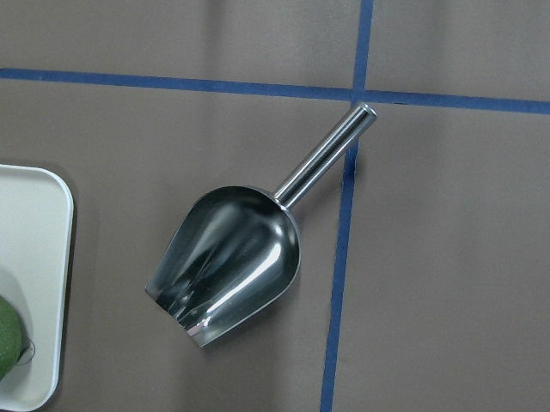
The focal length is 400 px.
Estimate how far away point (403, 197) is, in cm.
33.1
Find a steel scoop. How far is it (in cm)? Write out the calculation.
Location: (229, 261)
Opposite edges: (172, 315), (374, 112)
Size in the image = √((374 − 172)² + (315 − 112)²) = 286 px
Real size ≈ 23.3 cm
Distance from the camera = focal length × real size / size in the image = 400 × 23.3 / 286 = 32.6 cm
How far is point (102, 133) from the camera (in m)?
0.36
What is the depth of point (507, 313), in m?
0.32
